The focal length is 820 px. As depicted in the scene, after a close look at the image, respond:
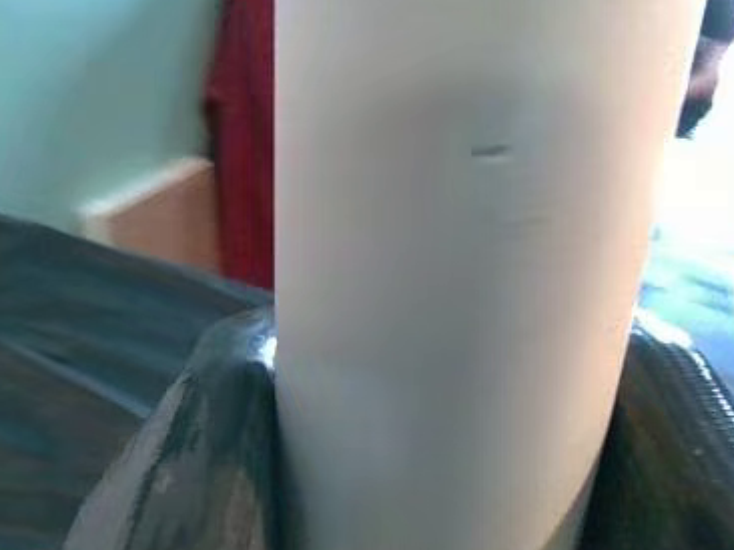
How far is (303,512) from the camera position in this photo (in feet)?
0.248

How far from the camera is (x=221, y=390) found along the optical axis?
0.238ft

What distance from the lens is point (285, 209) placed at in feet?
0.216

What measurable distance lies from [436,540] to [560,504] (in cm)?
1.1

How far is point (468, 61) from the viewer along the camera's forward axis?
0.056 m

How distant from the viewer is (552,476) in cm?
7.0

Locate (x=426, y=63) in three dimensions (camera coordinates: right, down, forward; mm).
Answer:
(4, -15, 56)

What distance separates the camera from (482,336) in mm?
62

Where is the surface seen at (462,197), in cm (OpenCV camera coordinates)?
(0.7, -0.6, 5.9)

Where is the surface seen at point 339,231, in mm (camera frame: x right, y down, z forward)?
(-2, -3, 62)

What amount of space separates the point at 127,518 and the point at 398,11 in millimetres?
42

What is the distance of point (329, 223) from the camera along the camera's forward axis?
63 mm

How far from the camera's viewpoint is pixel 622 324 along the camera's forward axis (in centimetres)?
6.8

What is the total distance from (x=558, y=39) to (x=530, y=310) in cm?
2.0

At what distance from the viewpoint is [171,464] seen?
65 millimetres

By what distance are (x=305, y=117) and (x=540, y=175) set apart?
18 millimetres
